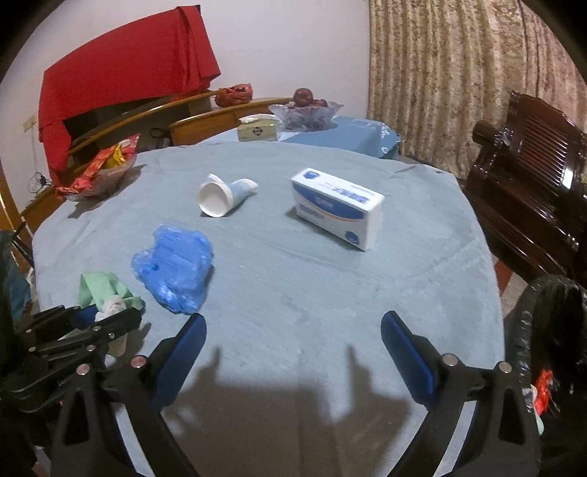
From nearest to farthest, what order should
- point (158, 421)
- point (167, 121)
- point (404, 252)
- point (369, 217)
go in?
1. point (158, 421)
2. point (369, 217)
3. point (404, 252)
4. point (167, 121)

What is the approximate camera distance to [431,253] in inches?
8.49

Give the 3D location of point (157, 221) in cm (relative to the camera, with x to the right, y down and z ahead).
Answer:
(-22.2, -4.8, 31.7)

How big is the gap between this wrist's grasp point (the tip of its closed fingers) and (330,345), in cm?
5.3

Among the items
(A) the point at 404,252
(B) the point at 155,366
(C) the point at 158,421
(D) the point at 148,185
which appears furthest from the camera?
(D) the point at 148,185

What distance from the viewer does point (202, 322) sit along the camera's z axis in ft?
0.351

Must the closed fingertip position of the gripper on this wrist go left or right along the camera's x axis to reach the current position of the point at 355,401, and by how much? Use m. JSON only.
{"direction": "right", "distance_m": 0.040}

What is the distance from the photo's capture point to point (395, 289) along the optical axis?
19.0cm

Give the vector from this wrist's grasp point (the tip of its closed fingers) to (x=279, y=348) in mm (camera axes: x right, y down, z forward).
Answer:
(-12, 38, 31)

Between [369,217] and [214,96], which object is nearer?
[369,217]

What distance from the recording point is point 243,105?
116.2 centimetres

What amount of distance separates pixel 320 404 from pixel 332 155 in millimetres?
462

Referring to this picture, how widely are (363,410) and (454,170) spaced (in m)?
2.217

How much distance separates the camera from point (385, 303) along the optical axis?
17.9 cm

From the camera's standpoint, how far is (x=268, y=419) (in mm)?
119

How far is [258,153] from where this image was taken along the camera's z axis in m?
0.494

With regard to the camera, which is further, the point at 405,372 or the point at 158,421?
the point at 405,372

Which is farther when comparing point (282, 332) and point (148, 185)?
point (148, 185)

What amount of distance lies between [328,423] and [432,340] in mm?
101

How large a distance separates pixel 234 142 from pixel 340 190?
1.631 ft

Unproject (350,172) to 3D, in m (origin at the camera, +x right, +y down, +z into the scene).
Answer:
(0.104, -0.141, 0.383)

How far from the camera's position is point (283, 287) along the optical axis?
8.03 inches

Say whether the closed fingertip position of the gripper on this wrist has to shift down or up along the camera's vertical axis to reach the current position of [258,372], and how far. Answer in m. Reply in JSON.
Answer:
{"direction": "down", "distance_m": 0.052}

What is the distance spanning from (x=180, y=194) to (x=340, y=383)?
0.400 meters

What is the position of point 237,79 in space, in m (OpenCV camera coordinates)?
(-0.432, -1.324, 1.341)

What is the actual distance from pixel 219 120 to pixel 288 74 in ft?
3.002

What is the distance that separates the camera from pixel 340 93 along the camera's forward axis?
1840 millimetres
